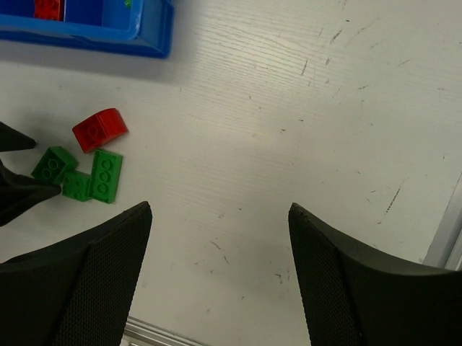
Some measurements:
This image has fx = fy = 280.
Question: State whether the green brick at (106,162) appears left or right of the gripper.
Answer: left

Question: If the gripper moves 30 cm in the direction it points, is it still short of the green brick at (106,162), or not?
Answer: no

